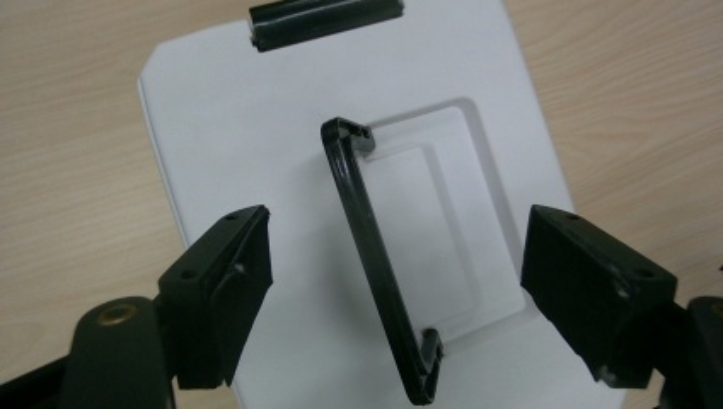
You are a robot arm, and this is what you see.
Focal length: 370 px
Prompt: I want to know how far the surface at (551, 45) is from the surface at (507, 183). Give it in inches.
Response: 9

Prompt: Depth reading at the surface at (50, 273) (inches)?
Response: 11

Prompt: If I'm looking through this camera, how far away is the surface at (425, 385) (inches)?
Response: 5

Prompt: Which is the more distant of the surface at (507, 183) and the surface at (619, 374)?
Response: surface at (507, 183)

